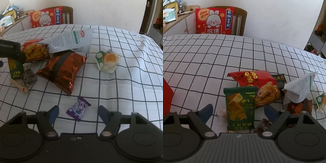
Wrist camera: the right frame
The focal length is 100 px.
Find the true width of the green snack pack at 240,107.
Answer: approximately 4.6 centimeters
Tell me the distance between the camera and the green snack pack at 240,107.
Answer: approximately 15.2 centimeters
